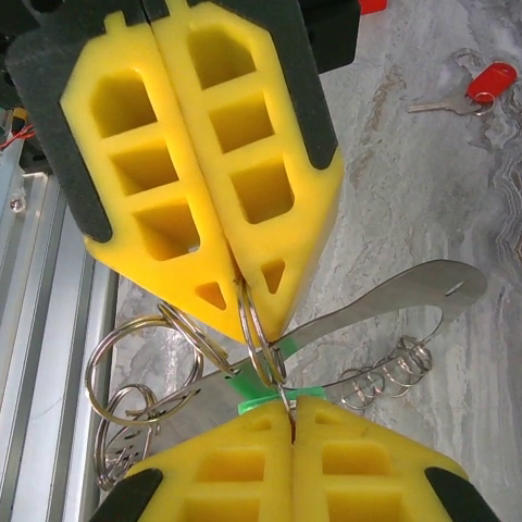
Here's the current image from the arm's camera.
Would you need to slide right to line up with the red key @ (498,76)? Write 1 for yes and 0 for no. 1
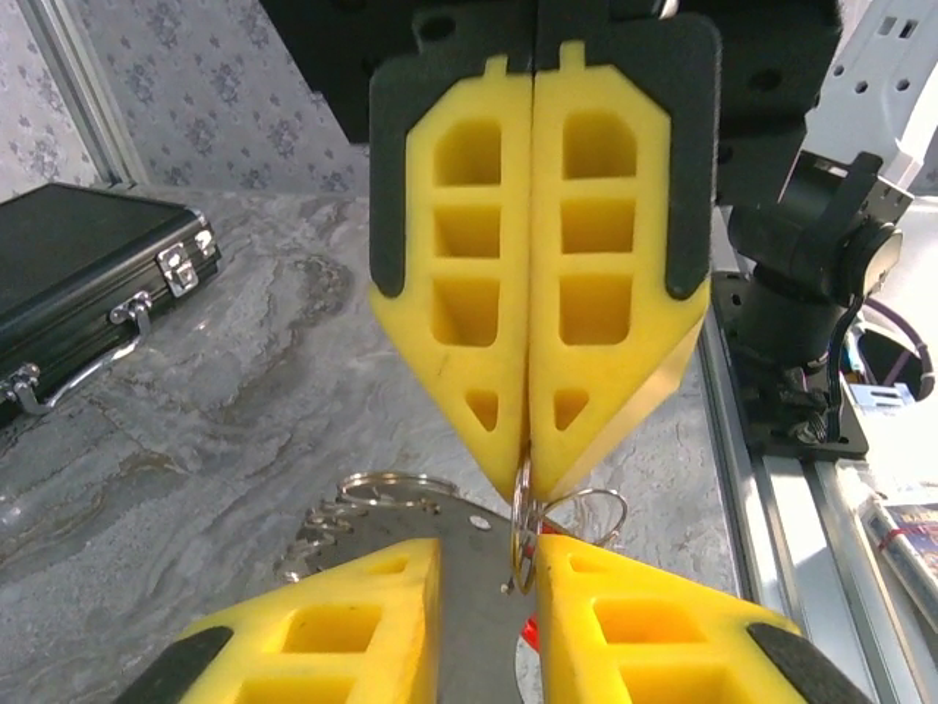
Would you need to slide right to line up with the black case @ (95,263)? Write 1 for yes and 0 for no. 0
